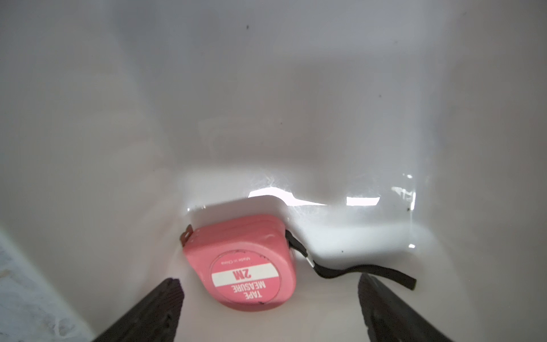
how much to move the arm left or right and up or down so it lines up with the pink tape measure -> 1.7 centimeters to the left and 0.4 centimeters up, then it's aligned.
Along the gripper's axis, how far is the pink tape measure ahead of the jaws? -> Something like 1.4 centimeters.
